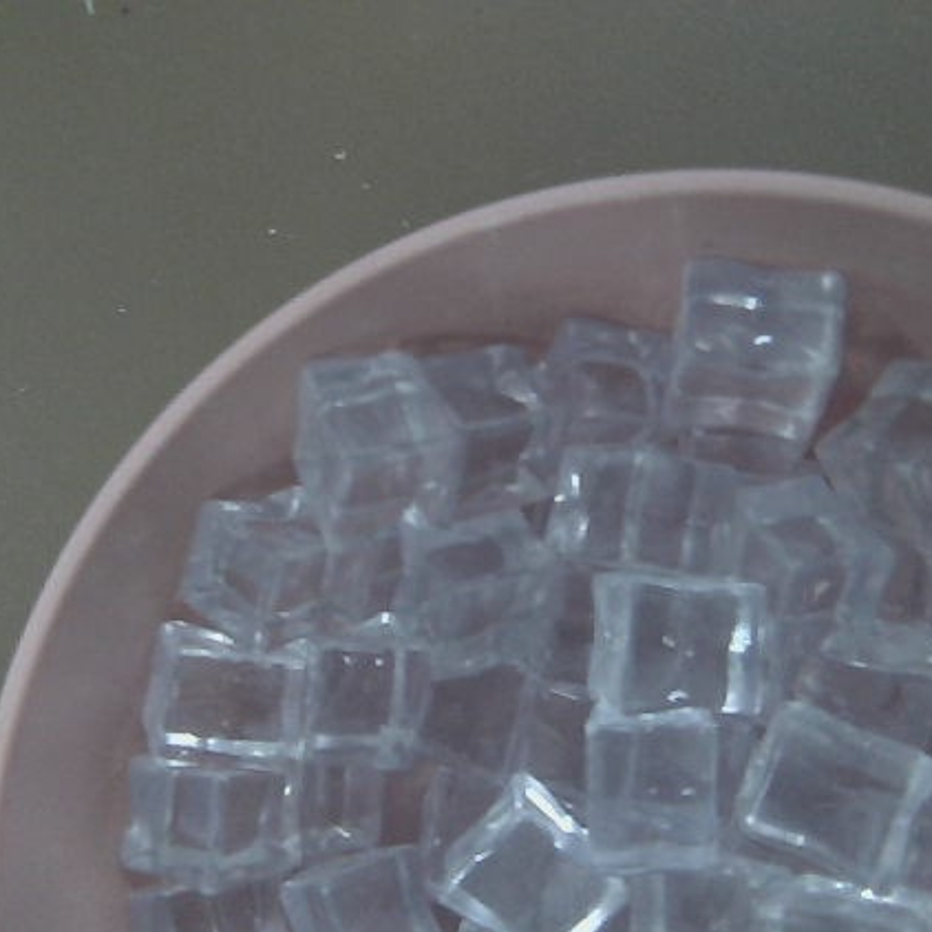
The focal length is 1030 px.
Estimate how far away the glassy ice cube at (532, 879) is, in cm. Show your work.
Actual size ~ 2.3 cm
Endpoints: (489, 929), (580, 826)
Apparent size = sqrt((580 - 489)**2 + (929 - 826)**2) = 137 px
Distance from the camera = focal length * actual size / apparent size = 1030 * 2.3 / 137 = 17.3 cm
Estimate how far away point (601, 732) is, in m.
0.168
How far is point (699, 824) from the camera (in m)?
0.166
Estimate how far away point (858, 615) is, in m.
0.169
